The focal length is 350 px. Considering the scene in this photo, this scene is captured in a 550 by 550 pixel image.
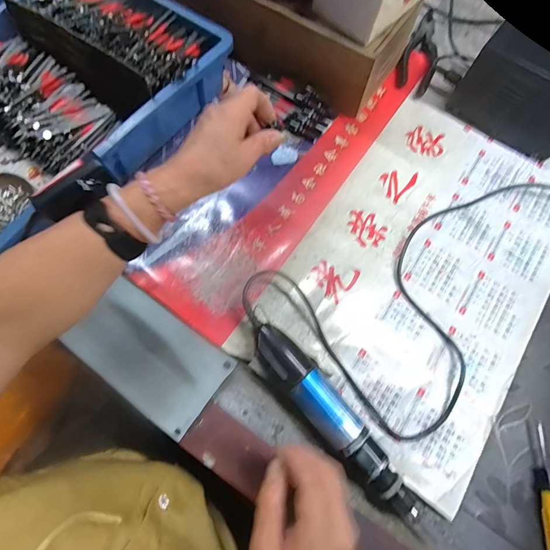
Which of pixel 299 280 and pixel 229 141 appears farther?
pixel 299 280

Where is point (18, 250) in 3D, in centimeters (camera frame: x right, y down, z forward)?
(-21.1, -2.0, 27.9)

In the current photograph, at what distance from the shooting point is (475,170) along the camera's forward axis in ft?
1.557

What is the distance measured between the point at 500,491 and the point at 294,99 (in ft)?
1.676

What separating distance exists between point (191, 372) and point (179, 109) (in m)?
0.317

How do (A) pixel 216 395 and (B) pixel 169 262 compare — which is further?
(B) pixel 169 262

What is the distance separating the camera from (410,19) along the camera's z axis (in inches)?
17.45

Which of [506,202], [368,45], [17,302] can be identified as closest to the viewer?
[17,302]

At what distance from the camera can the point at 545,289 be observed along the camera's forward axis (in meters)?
0.423

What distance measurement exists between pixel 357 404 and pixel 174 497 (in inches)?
8.06

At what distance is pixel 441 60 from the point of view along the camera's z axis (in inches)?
20.51

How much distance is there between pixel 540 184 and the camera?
18.51 inches

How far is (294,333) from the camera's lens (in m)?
0.389

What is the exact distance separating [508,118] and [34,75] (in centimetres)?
61.8

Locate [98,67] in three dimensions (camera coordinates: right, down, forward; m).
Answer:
(-0.241, -0.284, 0.462)

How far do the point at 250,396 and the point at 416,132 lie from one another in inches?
16.46

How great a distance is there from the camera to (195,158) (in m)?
0.297

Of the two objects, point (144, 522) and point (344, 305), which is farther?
point (344, 305)

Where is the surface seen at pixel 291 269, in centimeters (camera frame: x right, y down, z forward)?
(2.0, -0.6, 41.7)

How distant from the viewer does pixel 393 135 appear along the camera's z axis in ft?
1.608

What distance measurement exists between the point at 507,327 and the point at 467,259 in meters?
0.088

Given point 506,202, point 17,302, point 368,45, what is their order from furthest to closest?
1. point 506,202
2. point 368,45
3. point 17,302

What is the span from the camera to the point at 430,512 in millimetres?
343
